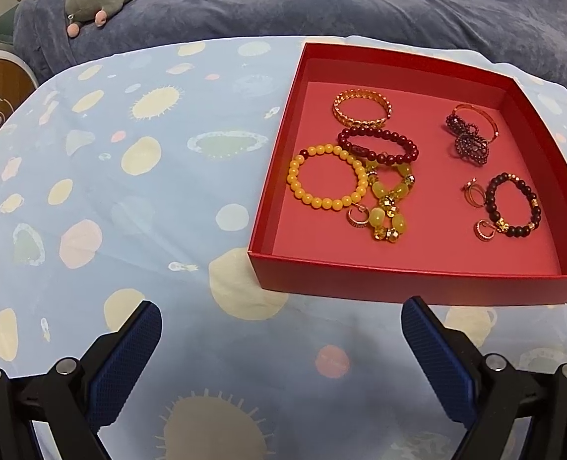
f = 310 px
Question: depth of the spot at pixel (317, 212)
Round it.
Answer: Approx. 21 cm

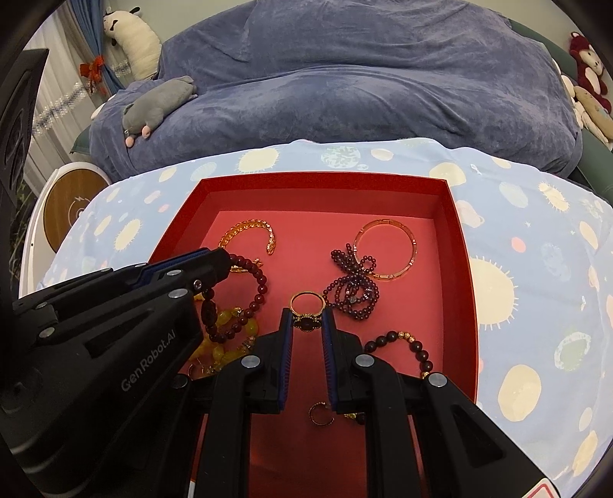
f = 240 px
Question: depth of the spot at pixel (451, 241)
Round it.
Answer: Approx. 15 cm

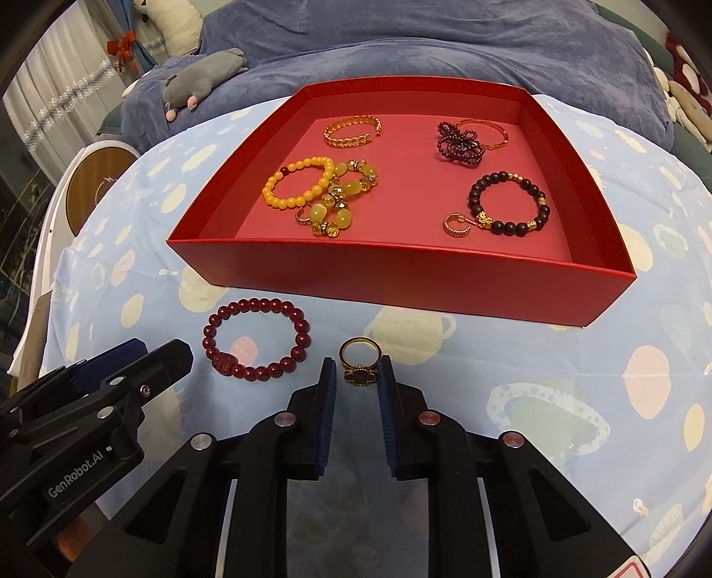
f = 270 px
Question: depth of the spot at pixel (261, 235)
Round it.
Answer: Approx. 18 cm

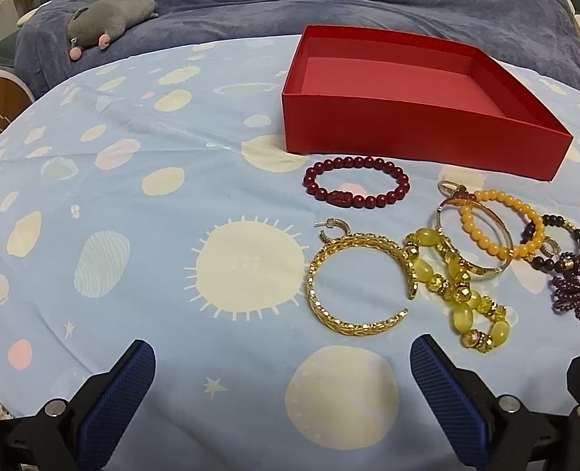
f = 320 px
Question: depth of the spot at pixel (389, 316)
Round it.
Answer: Approx. 15 cm

